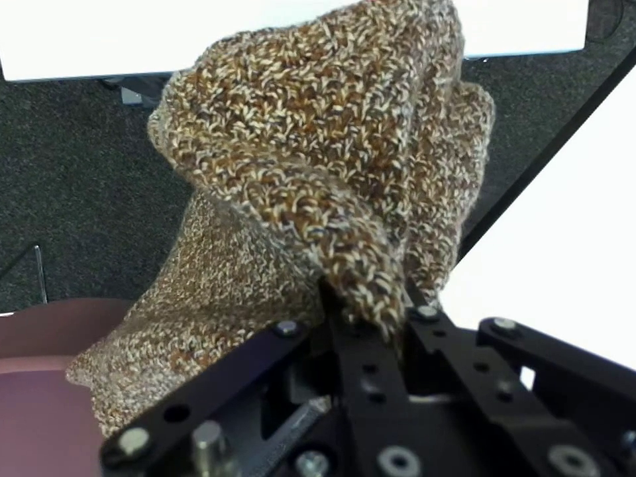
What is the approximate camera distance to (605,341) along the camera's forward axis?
0.62 meters

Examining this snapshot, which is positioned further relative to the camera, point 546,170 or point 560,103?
point 560,103

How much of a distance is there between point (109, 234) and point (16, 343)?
26.77 inches

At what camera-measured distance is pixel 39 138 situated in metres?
1.07

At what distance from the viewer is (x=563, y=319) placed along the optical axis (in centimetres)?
59.9

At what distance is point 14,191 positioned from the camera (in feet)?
3.55

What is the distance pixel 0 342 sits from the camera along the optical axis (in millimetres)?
535

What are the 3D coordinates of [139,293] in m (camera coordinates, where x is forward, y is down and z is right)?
(1.224, 0.153, -0.498)

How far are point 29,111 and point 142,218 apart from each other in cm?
37.1

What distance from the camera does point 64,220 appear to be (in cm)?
112.9

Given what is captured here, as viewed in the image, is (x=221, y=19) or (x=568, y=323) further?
(x=568, y=323)

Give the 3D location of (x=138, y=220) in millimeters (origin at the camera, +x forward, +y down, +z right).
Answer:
(1176, -47, -481)

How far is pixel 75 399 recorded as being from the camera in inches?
31.19

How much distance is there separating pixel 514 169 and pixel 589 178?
0.89 m

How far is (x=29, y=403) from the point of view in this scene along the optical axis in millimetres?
773

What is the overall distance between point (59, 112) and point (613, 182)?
3.712 ft

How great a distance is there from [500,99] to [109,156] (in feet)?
3.57

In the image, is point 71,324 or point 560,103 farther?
point 560,103

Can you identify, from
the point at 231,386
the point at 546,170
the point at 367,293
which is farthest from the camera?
the point at 546,170

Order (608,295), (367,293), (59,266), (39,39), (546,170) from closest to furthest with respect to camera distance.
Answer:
(367,293), (39,39), (546,170), (608,295), (59,266)

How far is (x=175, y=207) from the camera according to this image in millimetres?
1192

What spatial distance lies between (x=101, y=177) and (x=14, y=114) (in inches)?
9.61

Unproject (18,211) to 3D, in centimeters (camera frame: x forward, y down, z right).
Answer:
(109.6, -7.1, -76.9)
